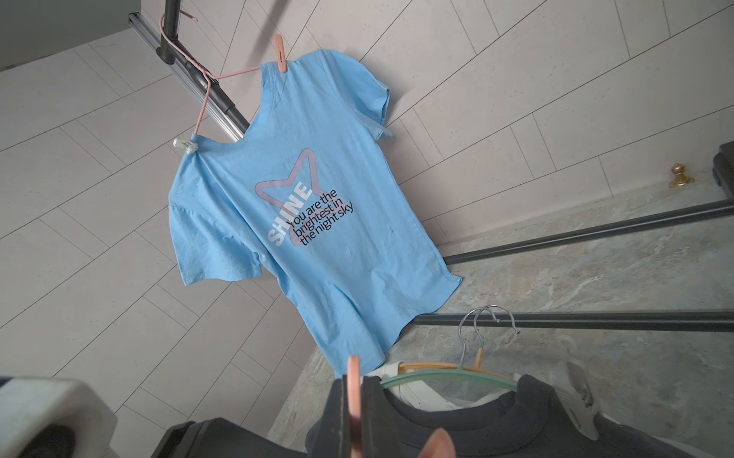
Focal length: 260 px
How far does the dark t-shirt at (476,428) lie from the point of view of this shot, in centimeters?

Maybe 24.8 centimeters.

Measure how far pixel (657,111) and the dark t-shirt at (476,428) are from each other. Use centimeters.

Somewhere around 50.2 centimeters.

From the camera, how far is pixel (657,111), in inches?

Depth: 15.1 inches.

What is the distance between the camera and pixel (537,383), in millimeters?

It's roughly 225 millimeters from the lens.

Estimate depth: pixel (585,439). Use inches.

Estimated at 7.4 inches.

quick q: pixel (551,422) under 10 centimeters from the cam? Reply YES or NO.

NO

